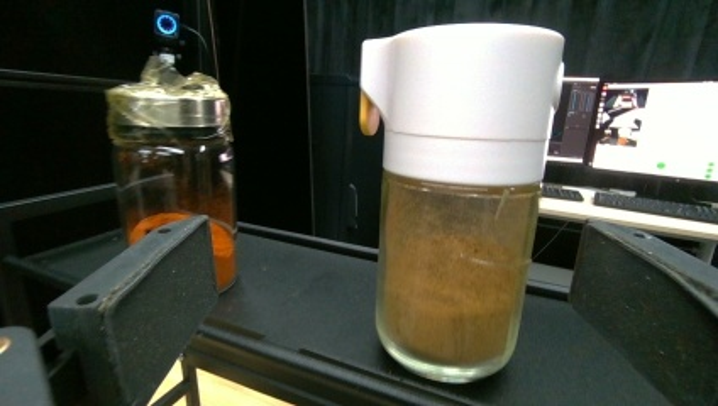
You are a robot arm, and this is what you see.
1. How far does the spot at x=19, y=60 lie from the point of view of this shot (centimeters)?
approx. 83.8 cm
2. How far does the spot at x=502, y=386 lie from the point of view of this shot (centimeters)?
approx. 14.1 cm
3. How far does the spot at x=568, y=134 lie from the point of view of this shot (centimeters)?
approx. 159.9 cm
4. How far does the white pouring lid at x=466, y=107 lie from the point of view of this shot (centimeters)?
approx. 11.3 cm
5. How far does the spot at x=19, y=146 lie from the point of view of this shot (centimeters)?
approx. 86.5 cm
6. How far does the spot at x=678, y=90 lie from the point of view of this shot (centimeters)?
approx. 137.6 cm
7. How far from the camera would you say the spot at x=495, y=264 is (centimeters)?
approx. 12.4 cm
